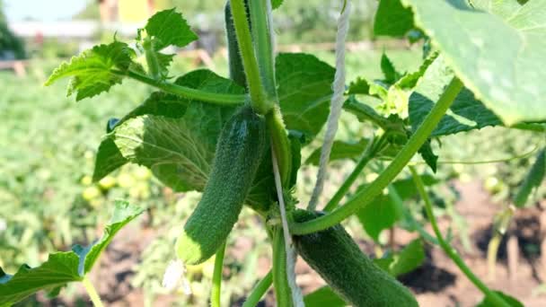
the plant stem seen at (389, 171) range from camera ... 23.0 in.
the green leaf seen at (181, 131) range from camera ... 26.9 in.
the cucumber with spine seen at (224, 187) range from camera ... 22.9 in.
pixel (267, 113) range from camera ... 24.1 in.
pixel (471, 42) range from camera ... 16.8 in.
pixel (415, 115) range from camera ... 25.5 in.
